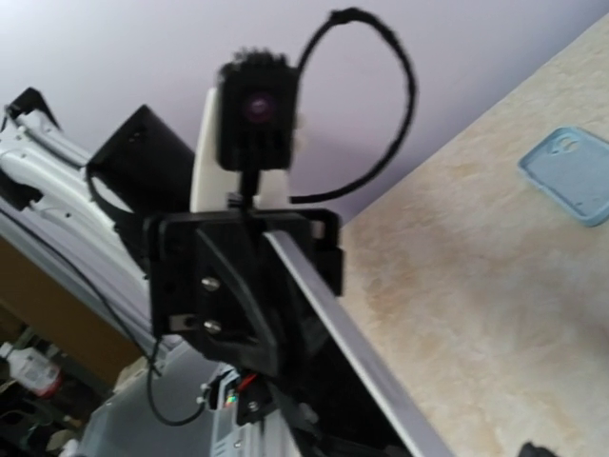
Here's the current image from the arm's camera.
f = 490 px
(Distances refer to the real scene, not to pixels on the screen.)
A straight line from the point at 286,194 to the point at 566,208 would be 30.1 centimetres long.
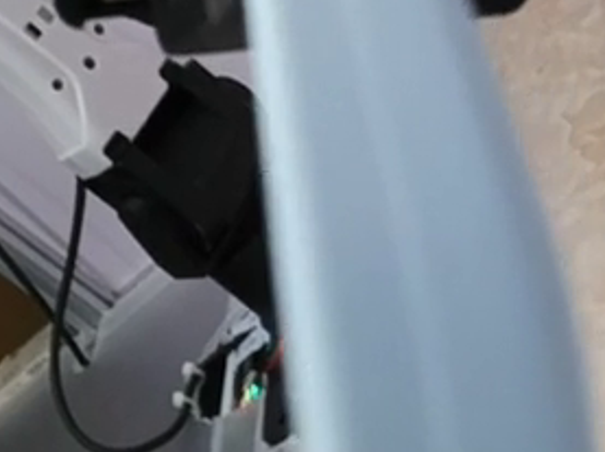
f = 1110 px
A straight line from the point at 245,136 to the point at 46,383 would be 41.4 centimetres long.
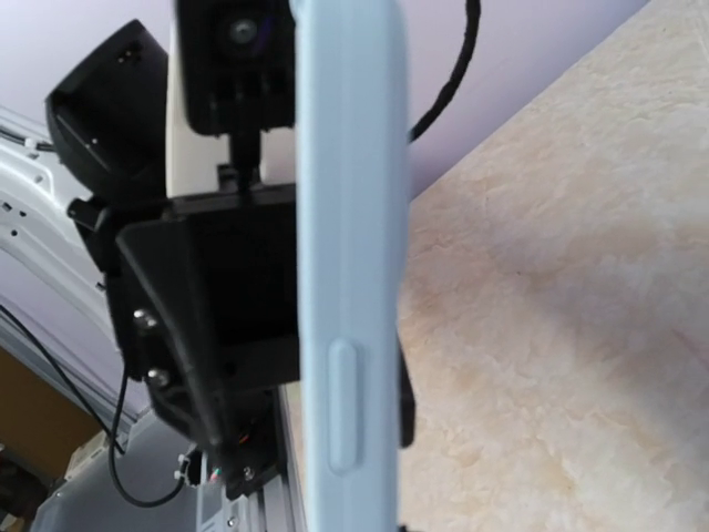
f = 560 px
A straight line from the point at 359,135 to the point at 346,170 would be 0.4 centimetres long.
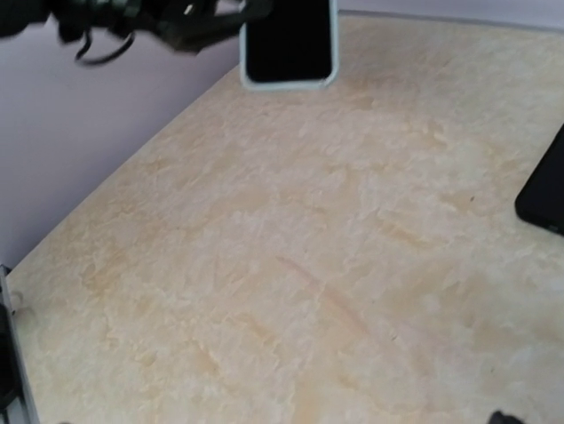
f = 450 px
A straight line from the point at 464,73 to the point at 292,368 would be 37.4 centimetres long.
